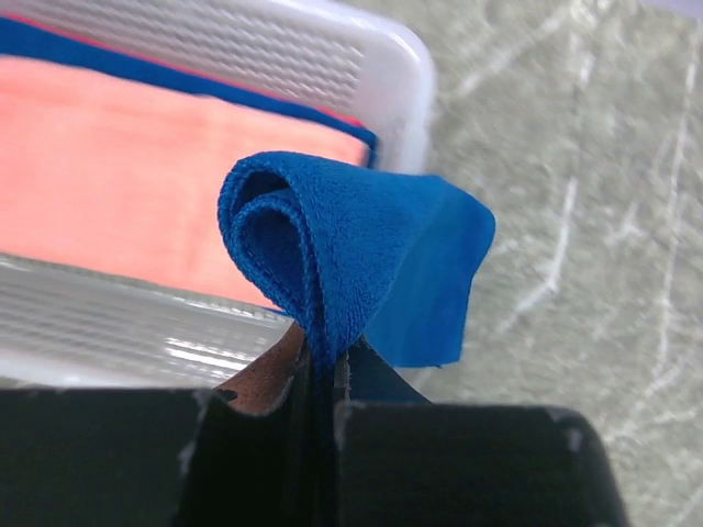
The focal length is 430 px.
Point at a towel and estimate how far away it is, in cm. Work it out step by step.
Pixel: (115, 164)
Endpoints: (146, 280), (185, 94)
Apparent size = √((185 - 146)² + (280 - 94)²) = 190 px
Physical size ≈ 12.5 cm
Depth = focal length · physical size / apparent size = 430 · 12.5 / 190 = 28.3 cm
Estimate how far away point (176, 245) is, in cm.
28.4
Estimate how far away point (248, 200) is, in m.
0.121
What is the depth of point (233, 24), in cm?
27.9
